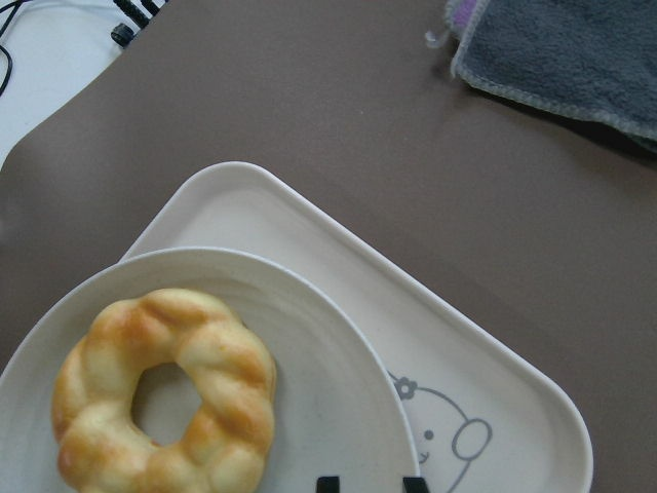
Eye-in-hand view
Input: Give me the range from the camera to the surface at (416, 382). I need it in centimeters. Reply in plain English.
Output: About 20.8 centimetres.
Input: Give me the range from the camera to the surface at (276, 234). I need it in centimeters. Reply in plain English.
Output: About 23.9 centimetres.
Input: Give me the range from the camera to the surface at (164, 168). I need it in centimeters. Reply in plain English.
Output: About 26.5 centimetres.
Input: Give me the range from the camera to the surface at (311, 264). I need it in centimeters. Reply in plain English.
Output: About 23.1 centimetres.
